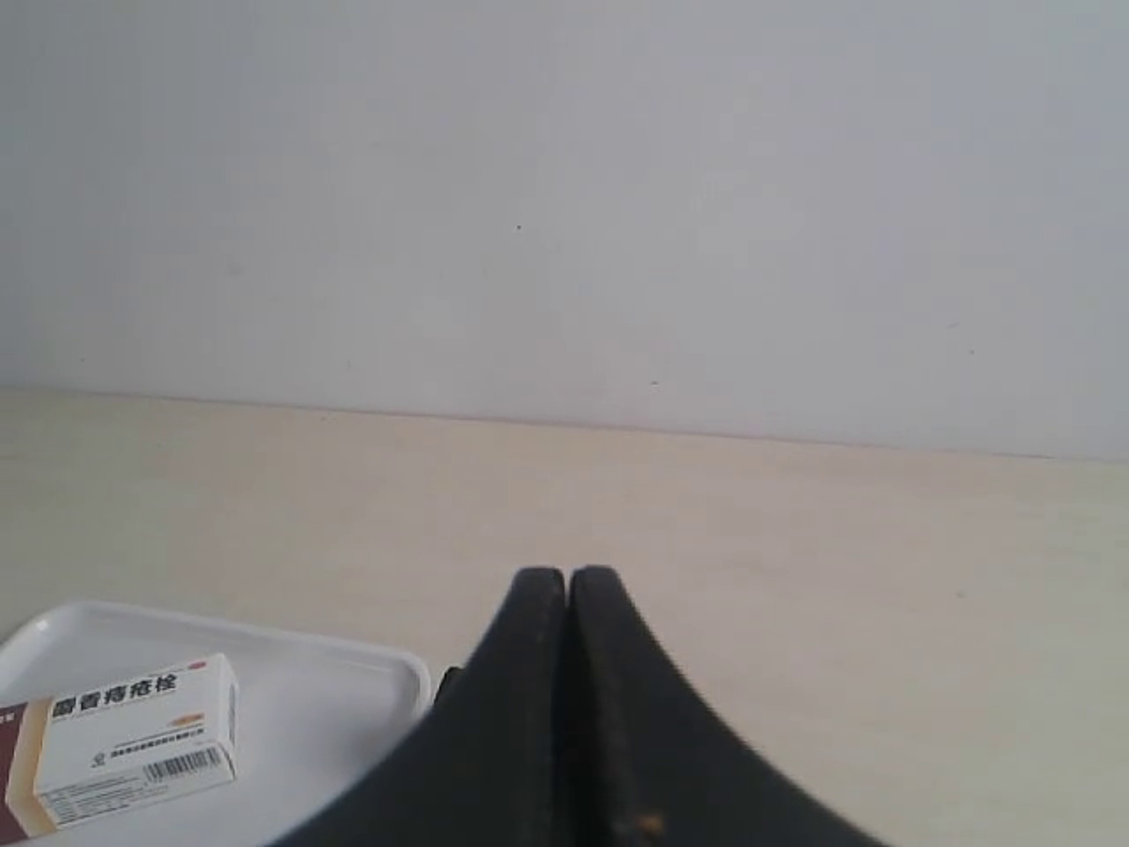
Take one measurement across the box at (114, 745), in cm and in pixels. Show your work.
Actual size ≈ 6.2 cm
Edges: (99, 687), (130, 806)
Apparent size = √((130 - 99)² + (806 - 687)²) = 123 px
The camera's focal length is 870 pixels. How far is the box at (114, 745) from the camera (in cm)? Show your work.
Depth = focal length × actual size / apparent size = 870 × 6.2 / 123 = 43.9 cm
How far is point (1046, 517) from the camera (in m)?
0.53
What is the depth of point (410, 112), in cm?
55.9
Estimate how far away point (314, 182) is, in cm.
60.8
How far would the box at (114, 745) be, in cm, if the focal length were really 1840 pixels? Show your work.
Depth = focal length × actual size / apparent size = 1840 × 6.2 / 123 = 92.7 cm
